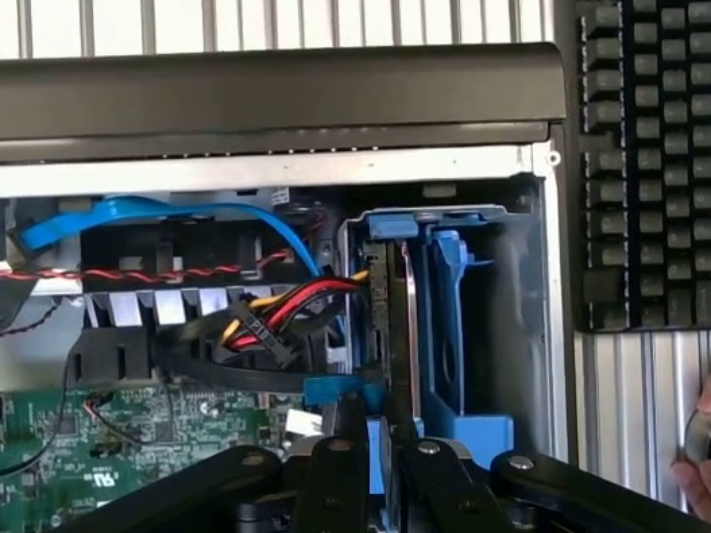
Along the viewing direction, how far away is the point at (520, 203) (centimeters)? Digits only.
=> 19.5
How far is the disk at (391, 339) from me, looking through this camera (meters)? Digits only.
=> 0.196
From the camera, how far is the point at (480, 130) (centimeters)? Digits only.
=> 17.8
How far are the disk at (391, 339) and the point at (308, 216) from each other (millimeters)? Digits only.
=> 62
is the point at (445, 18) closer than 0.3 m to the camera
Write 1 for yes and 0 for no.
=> 0
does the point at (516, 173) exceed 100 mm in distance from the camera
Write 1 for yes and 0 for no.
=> 1
